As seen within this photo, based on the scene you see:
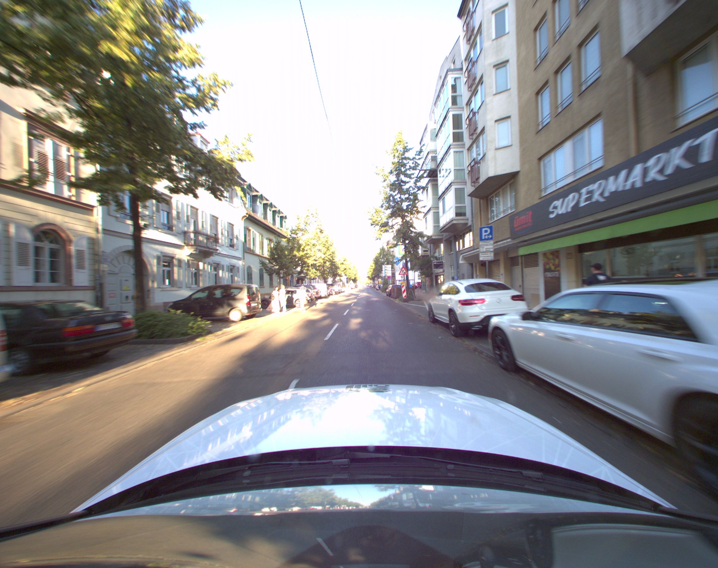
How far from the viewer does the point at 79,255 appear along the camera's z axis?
1145 cm

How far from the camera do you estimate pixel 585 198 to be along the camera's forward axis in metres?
7.59

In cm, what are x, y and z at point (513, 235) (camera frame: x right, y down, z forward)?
(633, -196, 1138)

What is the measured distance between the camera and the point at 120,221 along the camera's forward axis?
13.3 metres

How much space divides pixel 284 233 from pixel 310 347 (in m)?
31.7

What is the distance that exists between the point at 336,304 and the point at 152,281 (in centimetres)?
1193

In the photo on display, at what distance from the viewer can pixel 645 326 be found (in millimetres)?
2416

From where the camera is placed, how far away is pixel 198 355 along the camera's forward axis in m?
6.62

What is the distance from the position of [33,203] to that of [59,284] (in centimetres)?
314

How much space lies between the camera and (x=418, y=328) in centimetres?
920

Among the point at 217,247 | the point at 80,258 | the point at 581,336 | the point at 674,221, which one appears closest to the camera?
the point at 581,336

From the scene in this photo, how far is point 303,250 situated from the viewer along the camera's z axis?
33807 mm

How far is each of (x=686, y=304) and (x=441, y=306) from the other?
22.3ft

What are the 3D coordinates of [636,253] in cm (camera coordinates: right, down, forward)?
(974, -104, 961)

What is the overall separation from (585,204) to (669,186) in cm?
206

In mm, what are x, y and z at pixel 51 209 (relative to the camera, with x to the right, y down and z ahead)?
(-12164, -2788, 10470)

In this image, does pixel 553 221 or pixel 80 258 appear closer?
pixel 553 221

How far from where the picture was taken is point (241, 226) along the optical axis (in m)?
26.3

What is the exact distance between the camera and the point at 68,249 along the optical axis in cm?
1106

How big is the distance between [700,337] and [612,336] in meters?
0.65

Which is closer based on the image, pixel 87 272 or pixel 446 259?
pixel 87 272

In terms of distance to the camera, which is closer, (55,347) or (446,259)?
(55,347)

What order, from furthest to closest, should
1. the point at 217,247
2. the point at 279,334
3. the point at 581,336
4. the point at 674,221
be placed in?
1. the point at 217,247
2. the point at 279,334
3. the point at 674,221
4. the point at 581,336
